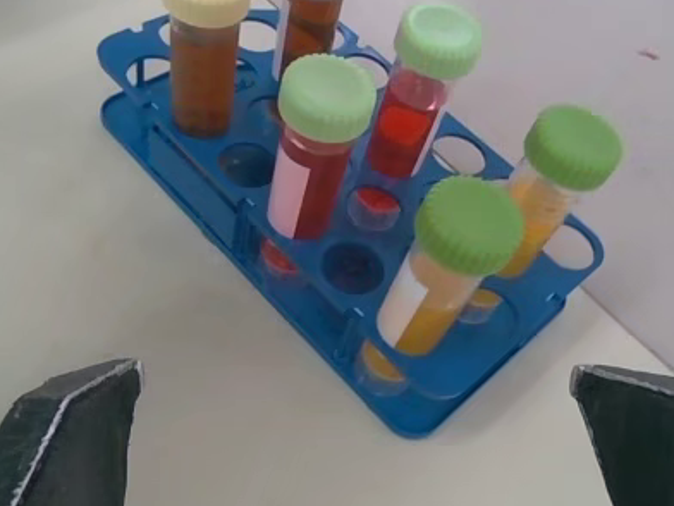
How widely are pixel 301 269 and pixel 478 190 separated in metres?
0.09

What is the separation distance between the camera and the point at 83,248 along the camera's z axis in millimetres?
321

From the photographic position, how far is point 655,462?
8.2 centimetres

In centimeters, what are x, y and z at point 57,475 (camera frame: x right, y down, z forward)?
(-2.9, 2.3, 6.6)

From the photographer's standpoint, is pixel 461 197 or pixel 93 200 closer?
pixel 461 197

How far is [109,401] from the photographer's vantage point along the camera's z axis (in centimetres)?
8.3

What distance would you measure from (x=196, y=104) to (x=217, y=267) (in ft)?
0.26

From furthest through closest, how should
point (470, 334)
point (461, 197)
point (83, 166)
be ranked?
point (83, 166), point (470, 334), point (461, 197)

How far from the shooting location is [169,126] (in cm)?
31.9

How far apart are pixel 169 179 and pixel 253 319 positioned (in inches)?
3.38

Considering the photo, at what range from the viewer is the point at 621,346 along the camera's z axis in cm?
35.6

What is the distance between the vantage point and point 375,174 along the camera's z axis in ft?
1.08

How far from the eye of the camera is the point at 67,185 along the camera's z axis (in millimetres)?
340

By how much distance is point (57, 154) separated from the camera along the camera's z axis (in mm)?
350

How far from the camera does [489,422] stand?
316 mm

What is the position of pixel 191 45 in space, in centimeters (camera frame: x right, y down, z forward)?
(-5.8, -8.3, 27.6)

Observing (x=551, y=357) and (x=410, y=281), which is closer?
(x=410, y=281)

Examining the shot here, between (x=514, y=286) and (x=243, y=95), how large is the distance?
0.16 m

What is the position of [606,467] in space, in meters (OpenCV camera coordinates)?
(0.038, 0.030, 0.094)

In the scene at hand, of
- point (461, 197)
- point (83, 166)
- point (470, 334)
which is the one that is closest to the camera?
point (461, 197)

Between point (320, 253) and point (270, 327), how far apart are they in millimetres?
50

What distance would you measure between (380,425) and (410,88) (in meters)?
0.15

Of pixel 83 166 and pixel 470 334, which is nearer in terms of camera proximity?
pixel 470 334
